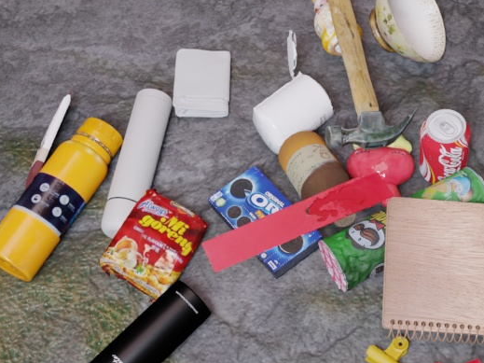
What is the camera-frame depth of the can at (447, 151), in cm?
112.5
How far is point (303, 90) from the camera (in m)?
1.158
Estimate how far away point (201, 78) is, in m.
1.248
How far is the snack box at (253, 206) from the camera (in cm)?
113.6
